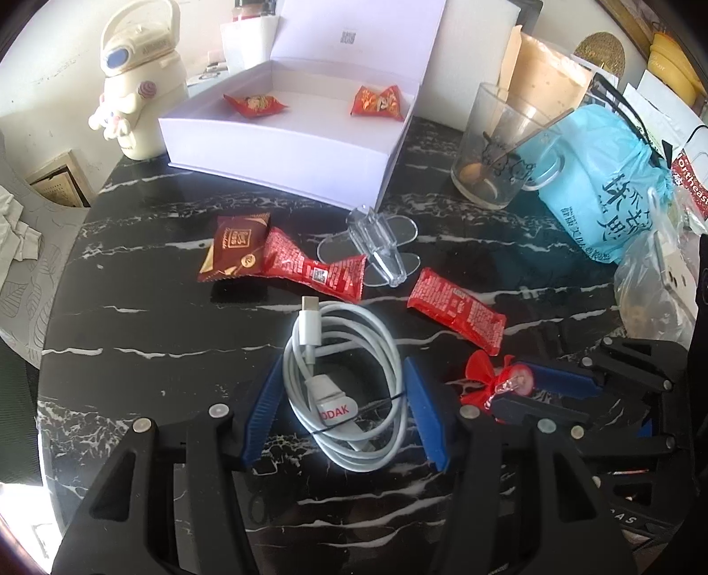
<question>Range to pixel (261, 466) (mm)? Tell me briefly.</question>
<answer>Around 116 mm.</answer>
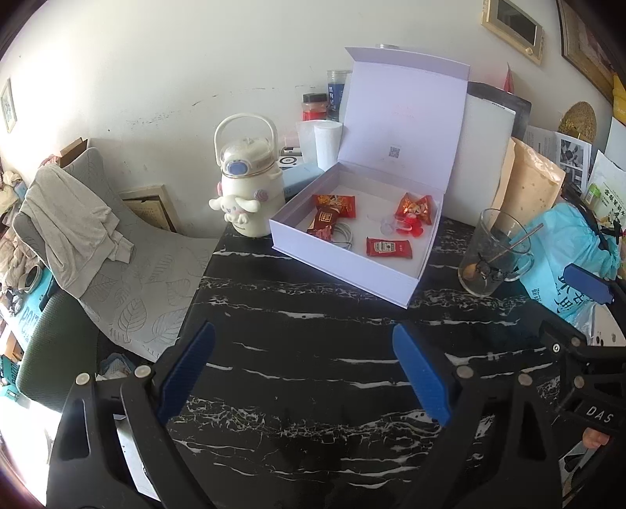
<question>Range to pixel (484, 166) (mm)? Tell me briefly.</question>
<answer>Around 323 mm.</answer>
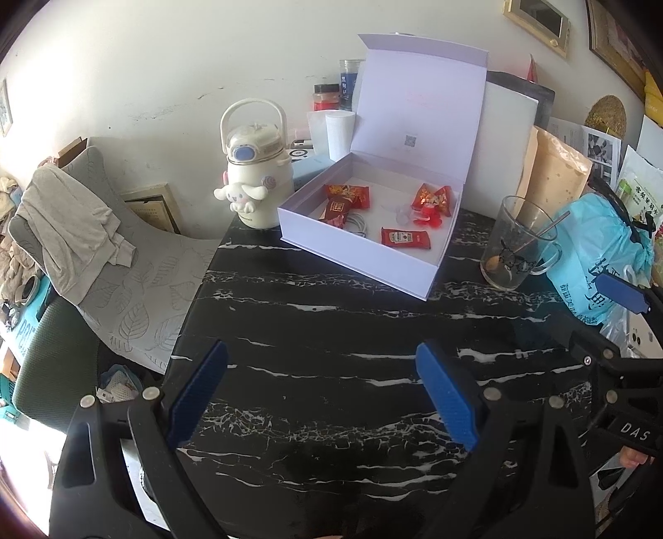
<question>Range to pixel (223, 395) (mm)? Tell me briefly.</question>
<answer>Around 224 mm.</answer>
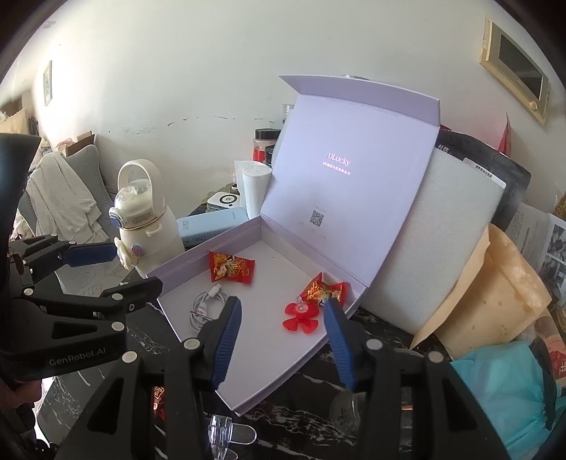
<question>Range to pixel (245, 77) (mm)? Tell me briefly.</question>
<answer>Around 394 mm.</answer>
